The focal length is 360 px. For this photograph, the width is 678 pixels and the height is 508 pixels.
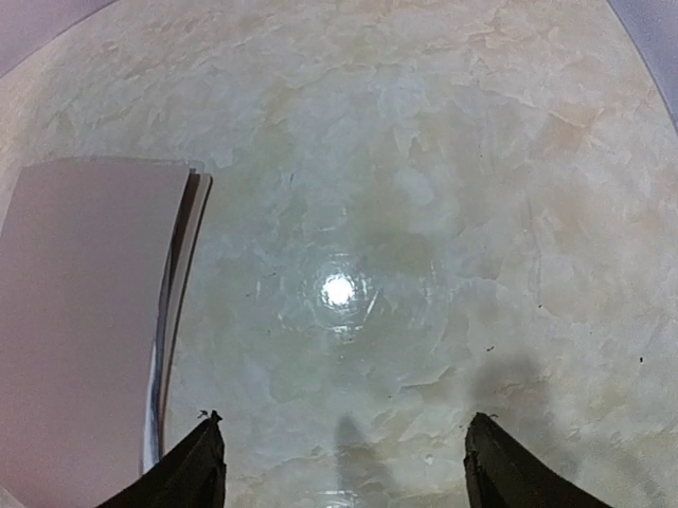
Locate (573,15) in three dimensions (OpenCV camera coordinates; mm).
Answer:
(189, -193, 206)

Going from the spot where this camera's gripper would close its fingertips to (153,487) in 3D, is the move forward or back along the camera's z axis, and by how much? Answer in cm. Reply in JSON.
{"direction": "back", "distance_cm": 3.2}

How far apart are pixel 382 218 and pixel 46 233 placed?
0.29 metres

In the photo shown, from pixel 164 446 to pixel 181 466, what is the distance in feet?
0.49

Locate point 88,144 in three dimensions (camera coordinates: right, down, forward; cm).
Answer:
(-23.1, -10.0, 26.6)

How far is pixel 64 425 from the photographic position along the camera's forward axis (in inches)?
7.79

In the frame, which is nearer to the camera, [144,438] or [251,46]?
[144,438]

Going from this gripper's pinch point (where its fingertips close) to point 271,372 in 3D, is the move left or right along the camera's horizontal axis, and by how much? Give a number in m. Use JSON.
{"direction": "left", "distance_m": 0.038}

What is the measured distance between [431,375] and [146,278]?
0.18 metres

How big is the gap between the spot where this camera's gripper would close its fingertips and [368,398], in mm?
83

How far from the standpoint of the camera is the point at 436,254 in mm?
184

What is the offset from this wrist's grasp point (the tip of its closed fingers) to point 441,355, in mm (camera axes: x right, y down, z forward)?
(49, -2, 78)

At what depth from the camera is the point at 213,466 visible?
92 mm

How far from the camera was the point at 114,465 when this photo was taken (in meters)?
0.18

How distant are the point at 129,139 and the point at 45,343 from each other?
18.2 cm

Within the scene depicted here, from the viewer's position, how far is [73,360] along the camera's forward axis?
0.681 feet

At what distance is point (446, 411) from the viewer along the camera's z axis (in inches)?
6.45

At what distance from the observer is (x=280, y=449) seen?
174mm

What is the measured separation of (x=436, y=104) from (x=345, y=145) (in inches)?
2.49

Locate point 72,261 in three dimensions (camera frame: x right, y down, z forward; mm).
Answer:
(-207, 7, 226)

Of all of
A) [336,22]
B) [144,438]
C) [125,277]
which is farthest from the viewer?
[336,22]

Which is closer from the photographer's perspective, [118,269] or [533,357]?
[533,357]

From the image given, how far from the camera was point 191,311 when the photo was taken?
203 millimetres

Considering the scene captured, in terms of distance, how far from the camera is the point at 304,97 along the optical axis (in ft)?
0.74

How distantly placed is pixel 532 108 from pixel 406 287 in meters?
0.14

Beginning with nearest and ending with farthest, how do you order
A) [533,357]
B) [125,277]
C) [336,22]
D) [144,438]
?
1. [533,357]
2. [144,438]
3. [125,277]
4. [336,22]

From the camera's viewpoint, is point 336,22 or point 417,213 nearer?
point 417,213
